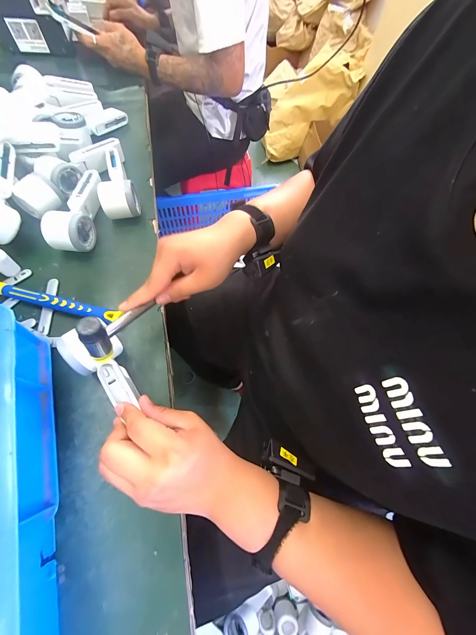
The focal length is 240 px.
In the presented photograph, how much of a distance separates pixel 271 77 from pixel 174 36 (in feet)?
5.114

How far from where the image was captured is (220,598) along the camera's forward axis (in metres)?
0.344

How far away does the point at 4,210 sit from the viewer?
1.156 ft

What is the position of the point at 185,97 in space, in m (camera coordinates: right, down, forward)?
(-0.183, -0.758, 0.808)

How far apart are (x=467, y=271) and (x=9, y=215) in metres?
0.552

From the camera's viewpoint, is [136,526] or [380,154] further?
[136,526]

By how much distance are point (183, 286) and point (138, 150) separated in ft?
1.491

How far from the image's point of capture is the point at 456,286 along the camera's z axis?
0.167 metres

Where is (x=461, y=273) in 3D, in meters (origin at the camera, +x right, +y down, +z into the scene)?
(0.153, -0.031, 0.166)

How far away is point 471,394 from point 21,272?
0.550 metres

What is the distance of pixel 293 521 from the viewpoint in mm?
238

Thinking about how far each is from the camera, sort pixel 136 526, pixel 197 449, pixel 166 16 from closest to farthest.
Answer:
1. pixel 197 449
2. pixel 136 526
3. pixel 166 16

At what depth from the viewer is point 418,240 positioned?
0.604 feet

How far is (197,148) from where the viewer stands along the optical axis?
2.830 ft

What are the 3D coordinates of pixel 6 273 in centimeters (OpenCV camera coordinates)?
(-35.7, -6.9, 36.2)

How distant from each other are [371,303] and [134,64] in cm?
89.4

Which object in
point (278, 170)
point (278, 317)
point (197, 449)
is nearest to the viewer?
point (197, 449)

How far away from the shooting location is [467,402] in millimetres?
162

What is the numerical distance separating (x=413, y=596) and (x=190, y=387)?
34.94 inches

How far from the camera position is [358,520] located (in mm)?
256

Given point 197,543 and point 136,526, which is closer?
point 136,526

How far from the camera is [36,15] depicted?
23.46 inches

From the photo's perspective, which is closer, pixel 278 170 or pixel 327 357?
pixel 327 357
